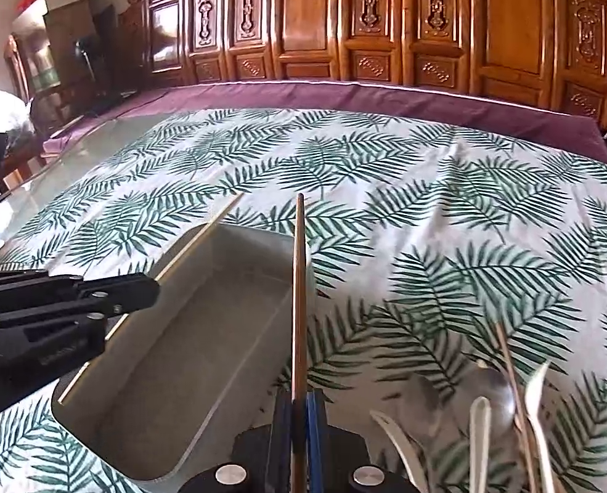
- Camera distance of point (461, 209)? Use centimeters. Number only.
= 39.3
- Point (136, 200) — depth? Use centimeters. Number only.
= 50.3
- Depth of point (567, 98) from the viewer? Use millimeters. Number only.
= 896
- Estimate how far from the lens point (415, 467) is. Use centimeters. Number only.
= 18.5
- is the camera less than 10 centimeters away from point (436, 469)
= nope
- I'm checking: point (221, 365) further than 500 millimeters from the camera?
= nope
